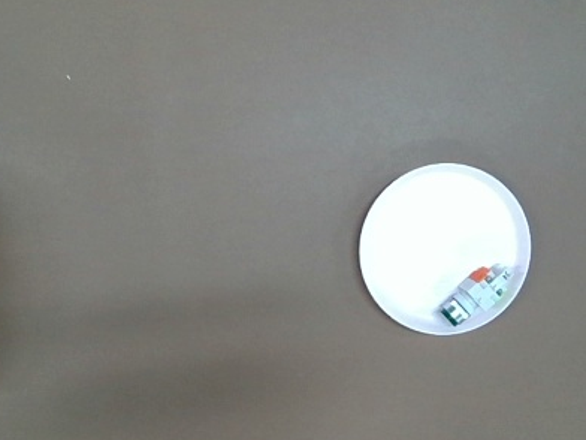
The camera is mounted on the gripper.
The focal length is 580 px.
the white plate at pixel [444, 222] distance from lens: 62.8 cm
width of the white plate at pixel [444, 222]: 18.4 cm
